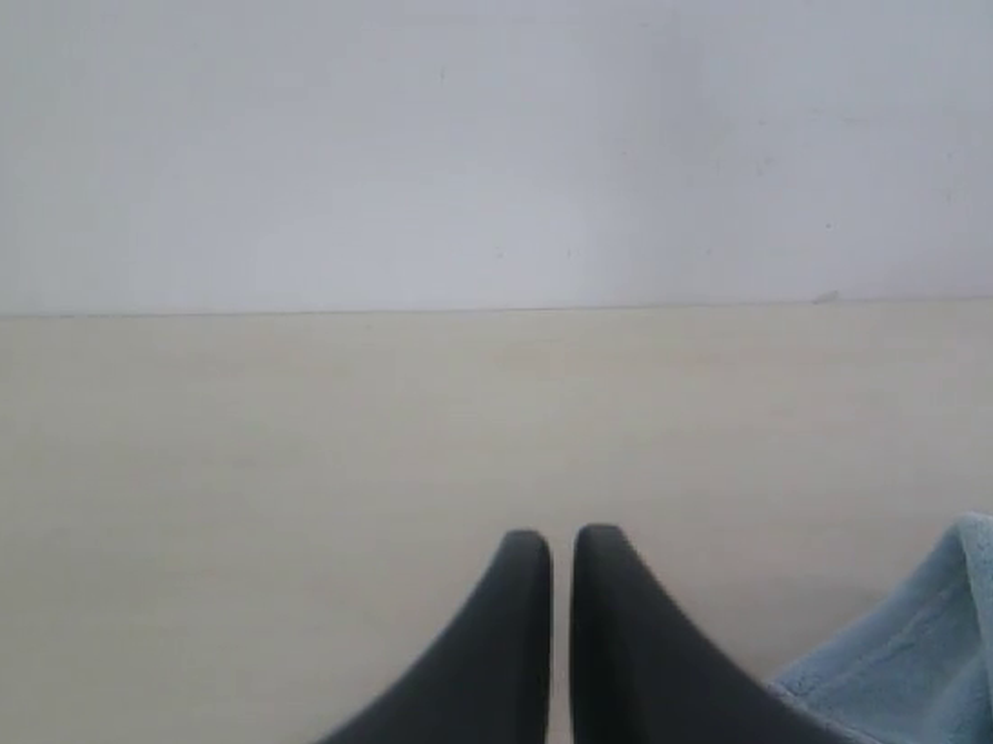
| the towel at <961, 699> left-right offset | 16.0 cm to the right |
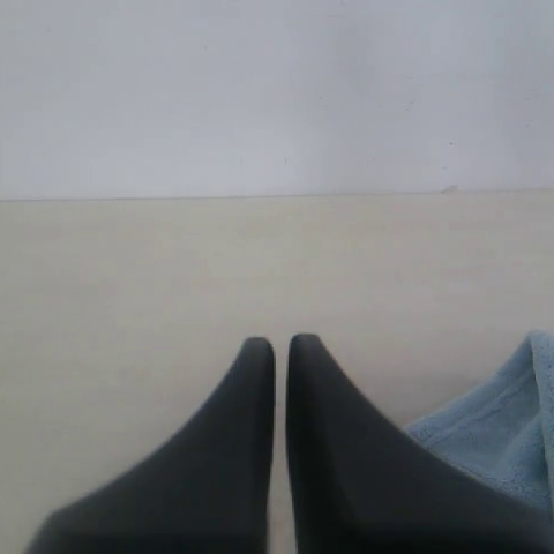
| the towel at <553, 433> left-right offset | 17.2 cm to the right |
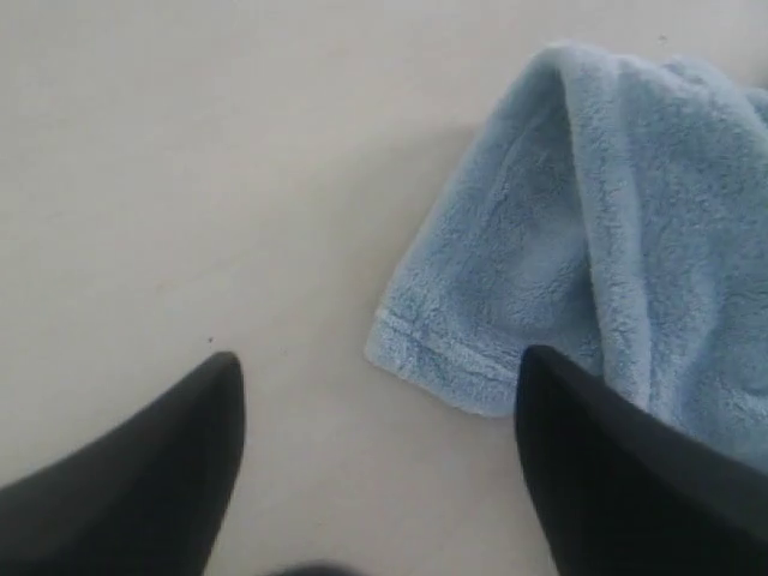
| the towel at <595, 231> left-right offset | 7.9 cm to the right |
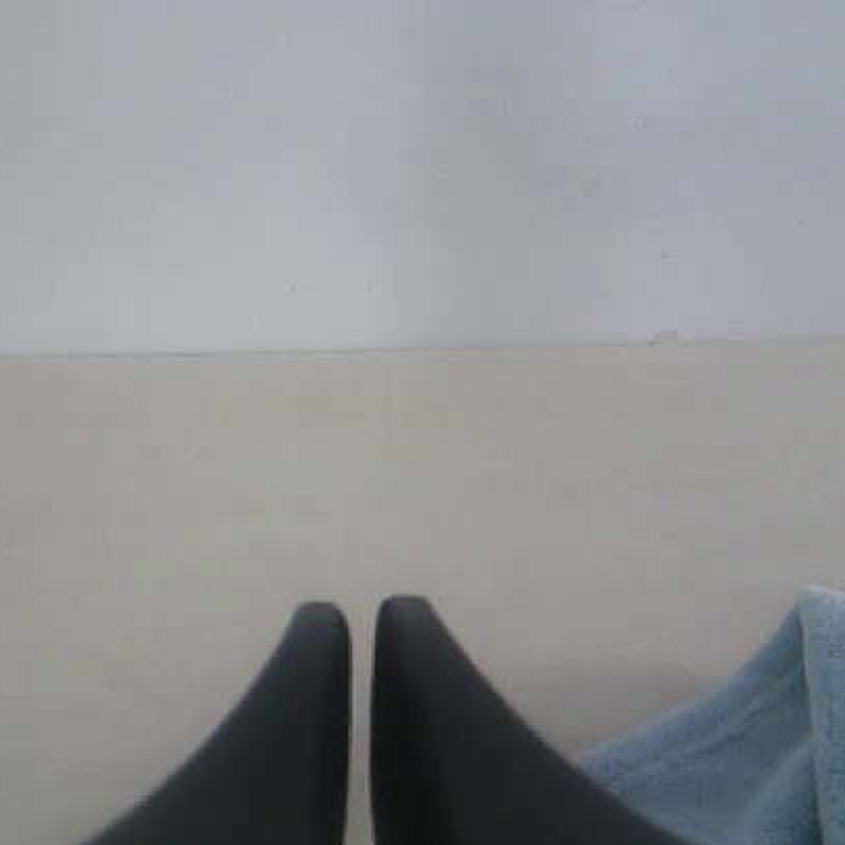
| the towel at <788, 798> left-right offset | 14.9 cm to the right |
